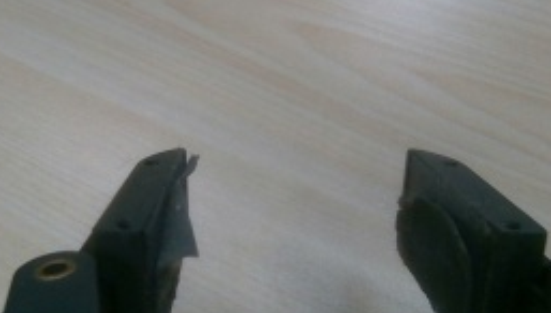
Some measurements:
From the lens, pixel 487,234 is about 7.2cm away.
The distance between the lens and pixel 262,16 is 19.1cm.
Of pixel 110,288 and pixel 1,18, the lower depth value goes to pixel 110,288.
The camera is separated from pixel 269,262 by 14.1cm.
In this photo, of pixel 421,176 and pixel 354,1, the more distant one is pixel 354,1.
